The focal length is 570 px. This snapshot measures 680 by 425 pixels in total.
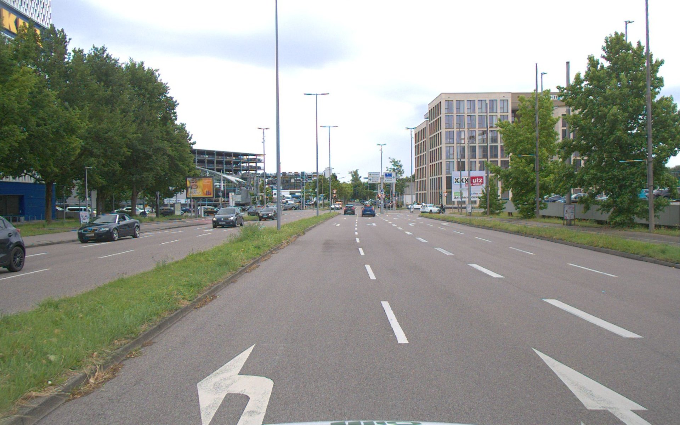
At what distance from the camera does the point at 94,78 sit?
53.7 meters

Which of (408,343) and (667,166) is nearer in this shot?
(408,343)

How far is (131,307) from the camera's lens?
7072 millimetres

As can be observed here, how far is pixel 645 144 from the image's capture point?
97.1 ft

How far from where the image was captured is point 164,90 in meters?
75.1

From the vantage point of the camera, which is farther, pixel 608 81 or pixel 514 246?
pixel 608 81

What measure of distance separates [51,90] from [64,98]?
2162 millimetres

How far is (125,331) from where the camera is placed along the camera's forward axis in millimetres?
5898

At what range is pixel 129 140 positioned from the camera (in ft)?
170

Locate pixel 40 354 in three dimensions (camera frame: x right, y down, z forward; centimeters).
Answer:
(-258, 117, 483)

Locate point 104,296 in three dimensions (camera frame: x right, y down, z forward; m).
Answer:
(-3.30, 1.15, 7.82)

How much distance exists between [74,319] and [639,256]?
16.8 metres

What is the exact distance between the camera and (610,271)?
1389cm

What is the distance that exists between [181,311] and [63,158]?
44535 mm

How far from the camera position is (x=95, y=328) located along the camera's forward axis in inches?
226

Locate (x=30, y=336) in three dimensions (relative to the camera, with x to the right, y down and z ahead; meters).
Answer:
(-2.90, 1.12, 5.26)

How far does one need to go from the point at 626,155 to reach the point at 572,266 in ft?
62.8

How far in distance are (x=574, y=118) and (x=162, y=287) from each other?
27927 mm

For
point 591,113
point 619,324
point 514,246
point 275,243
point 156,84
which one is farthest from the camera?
point 156,84

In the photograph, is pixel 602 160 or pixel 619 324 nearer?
pixel 619 324

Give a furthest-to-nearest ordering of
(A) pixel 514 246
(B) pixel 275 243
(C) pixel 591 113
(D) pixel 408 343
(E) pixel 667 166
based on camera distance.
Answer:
(C) pixel 591 113 → (E) pixel 667 166 → (A) pixel 514 246 → (B) pixel 275 243 → (D) pixel 408 343

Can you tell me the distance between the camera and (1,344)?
513cm

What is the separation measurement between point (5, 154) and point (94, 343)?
127 feet
